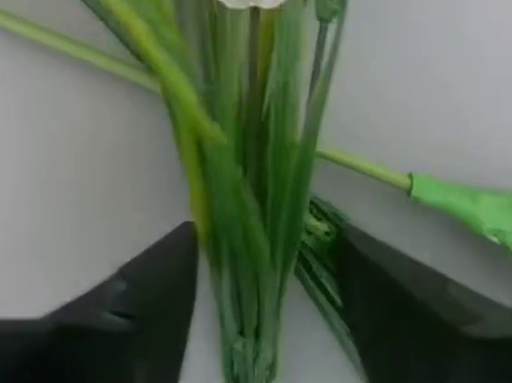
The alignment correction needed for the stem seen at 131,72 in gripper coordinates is 4 cm left and 4 cm up.
